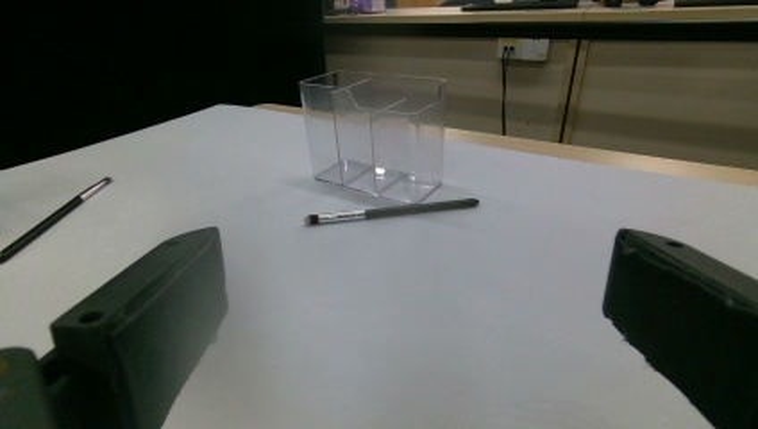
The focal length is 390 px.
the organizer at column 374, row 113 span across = 0.131 m
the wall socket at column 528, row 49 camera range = 1.353 m
